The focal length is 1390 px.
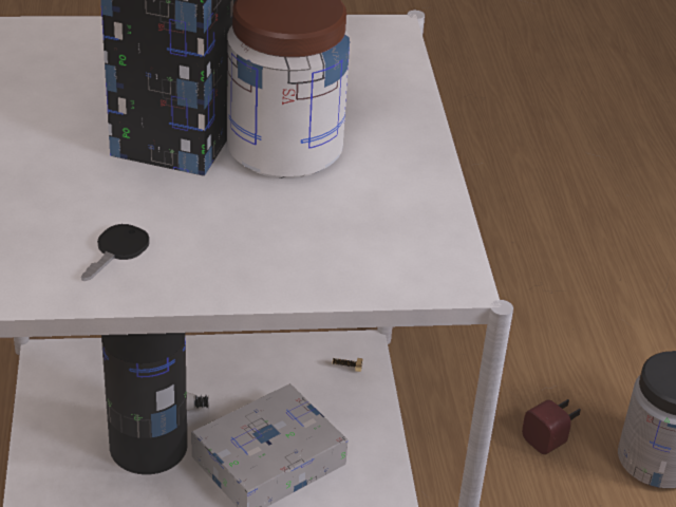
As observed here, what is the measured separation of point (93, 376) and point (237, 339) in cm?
12.5

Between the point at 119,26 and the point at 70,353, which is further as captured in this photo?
the point at 70,353

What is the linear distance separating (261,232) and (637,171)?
718 millimetres

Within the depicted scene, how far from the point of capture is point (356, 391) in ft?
3.711

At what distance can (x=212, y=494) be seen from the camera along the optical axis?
1037 millimetres

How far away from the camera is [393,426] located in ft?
3.618

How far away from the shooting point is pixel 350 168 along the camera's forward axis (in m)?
0.848

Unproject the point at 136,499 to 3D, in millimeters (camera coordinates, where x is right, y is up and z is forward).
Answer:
(-149, -182, 1030)

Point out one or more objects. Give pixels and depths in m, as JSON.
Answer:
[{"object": "plug", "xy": [547, 426], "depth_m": 1.083}, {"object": "key", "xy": [118, 246], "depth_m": 0.772}, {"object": "jar", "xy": [286, 85], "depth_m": 0.788}]

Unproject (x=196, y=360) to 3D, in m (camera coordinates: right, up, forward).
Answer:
(-0.116, -0.089, 1.149)

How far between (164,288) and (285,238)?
8.1 cm

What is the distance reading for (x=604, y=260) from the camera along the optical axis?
130.2 cm

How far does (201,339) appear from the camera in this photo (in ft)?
3.837

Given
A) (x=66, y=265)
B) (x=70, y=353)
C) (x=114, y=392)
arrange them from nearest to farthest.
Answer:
(x=66, y=265), (x=114, y=392), (x=70, y=353)

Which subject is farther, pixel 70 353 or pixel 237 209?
pixel 70 353

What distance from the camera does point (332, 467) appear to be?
1.057 metres

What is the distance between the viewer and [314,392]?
1128mm

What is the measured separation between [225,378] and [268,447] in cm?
11.2
